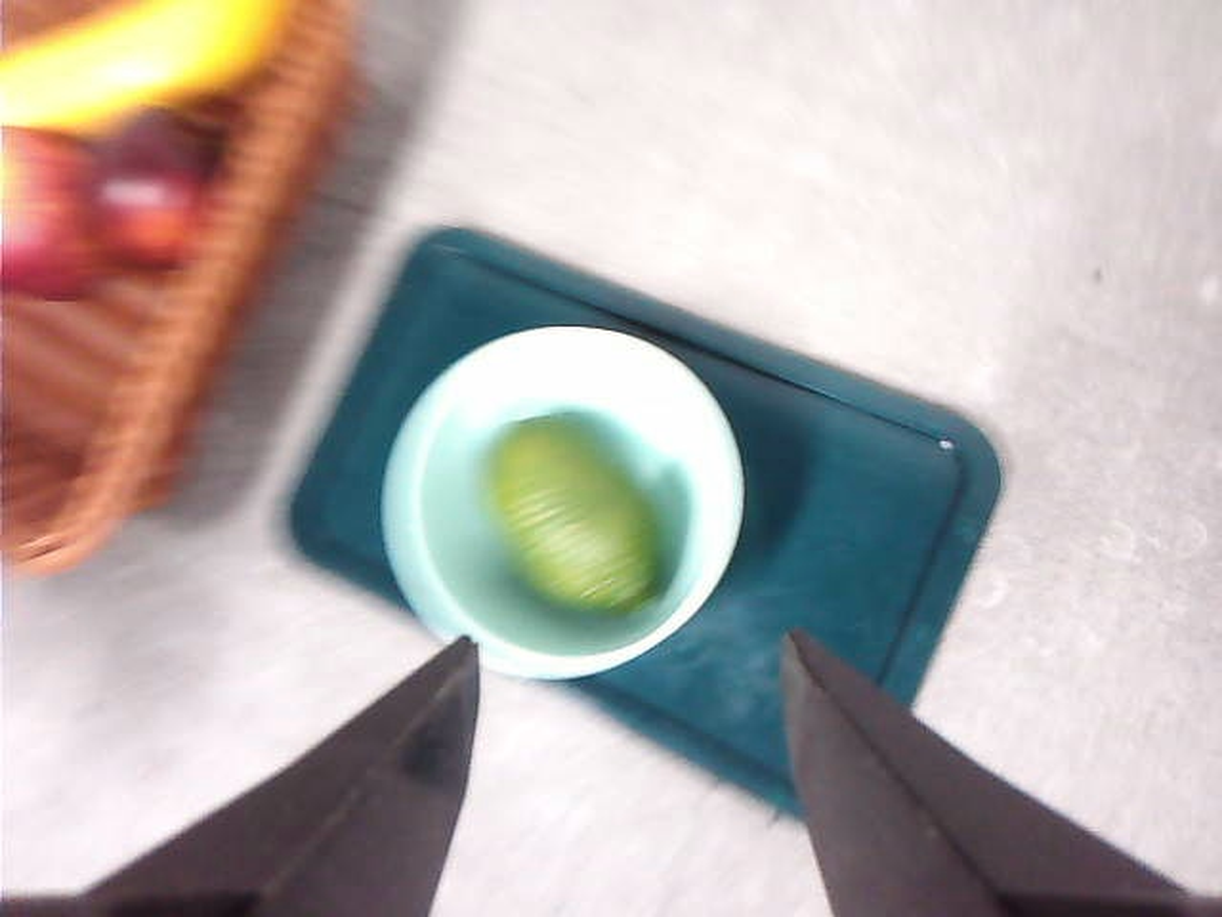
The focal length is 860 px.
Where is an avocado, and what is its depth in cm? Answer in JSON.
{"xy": [573, 512], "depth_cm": 29.8}
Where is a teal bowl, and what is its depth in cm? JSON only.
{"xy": [432, 553], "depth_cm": 30.9}
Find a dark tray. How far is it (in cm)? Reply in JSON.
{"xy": [858, 516], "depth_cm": 32.9}
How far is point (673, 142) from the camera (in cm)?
37.1
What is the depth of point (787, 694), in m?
0.112
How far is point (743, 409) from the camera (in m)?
0.345
